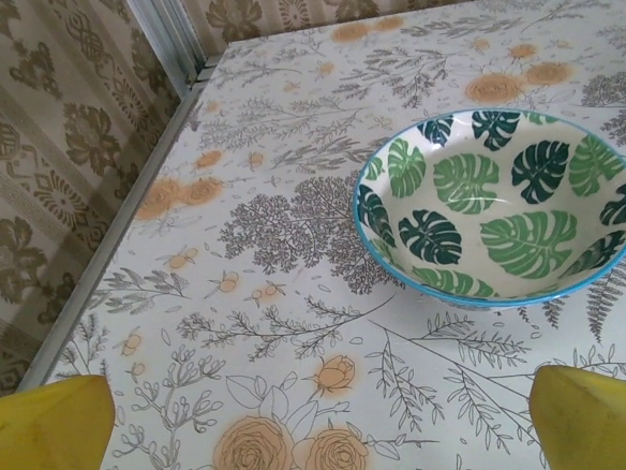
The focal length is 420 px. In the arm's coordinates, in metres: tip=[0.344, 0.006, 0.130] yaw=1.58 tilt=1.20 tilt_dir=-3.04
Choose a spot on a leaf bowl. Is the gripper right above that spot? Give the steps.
Leaf bowl: at (502, 206)
Going straight down, the gripper lands: below the image
Error right in the image ≈ 0.086 m
Error up in the image ≈ 0.135 m
Image right, in the arm's axes = (cos(yaw), sin(yaw)) = (cos(1.58), sin(1.58)) = (-0.009, 1.000)
Image up, in the arm's axes = (-sin(yaw), cos(yaw)) = (-1.000, -0.009)
Move = error right × image right + error up × image up = 0.086 × (-0.009, 1.000) + 0.135 × (-1.000, -0.009) = (-0.136, 0.085) m
Goal = tip + move = (0.344, 0.006) + (-0.136, 0.085) = (0.208, 0.091) m
Length of the move = √((-0.136)² + 0.085²) = 0.160 m
Lined up (within 0.02 m)? 0.160 ≥ 0.02, so no
